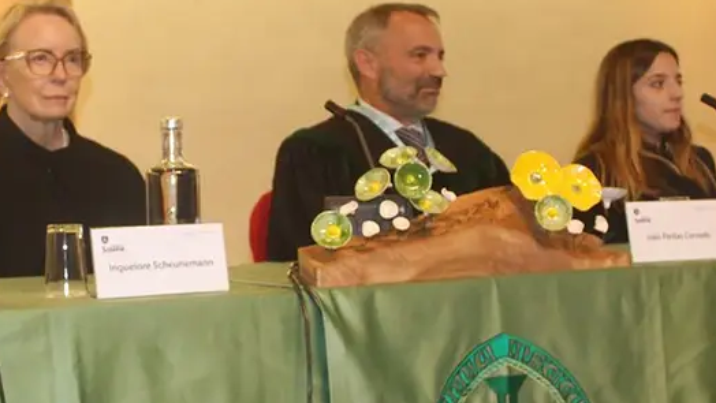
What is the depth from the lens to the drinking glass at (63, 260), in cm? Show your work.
Edge pixels: (63, 224), (66, 297)
Real size across the line of sight ≈ 11.0 cm
Size in pixels = √((66 - 63)² + (297 - 224)²) = 73 px
Focal length ≈ 1490 px
Depth = focal length · real size / size in pixels = 1490 · 11.0 / 73 = 224.5 cm
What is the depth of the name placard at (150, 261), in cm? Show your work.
Edge pixels: (92, 264), (226, 256)
Real size across the line of sight ≈ 19.1 cm
Size in pixels = √((226 - 92)² + (264 - 256)²) = 134 px
Depth = focal length · real size / size in pixels = 1490 · 19.1 / 134 = 212.4 cm
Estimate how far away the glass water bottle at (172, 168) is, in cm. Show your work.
Edge pixels: (169, 117), (174, 224)
Real size across the line of sight ≈ 17.3 cm
Size in pixels = √((174 - 169)² + (224 - 117)²) = 107 px
Depth = focal length · real size / size in pixels = 1490 · 17.3 / 107 = 240.9 cm
